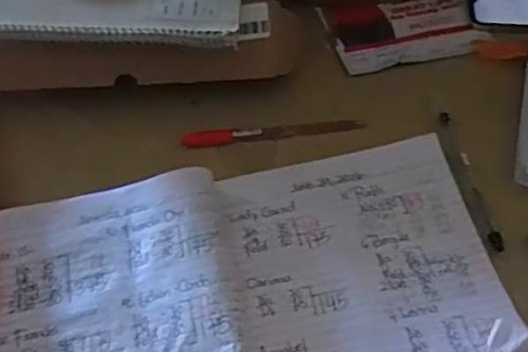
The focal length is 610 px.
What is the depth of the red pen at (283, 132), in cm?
51.6
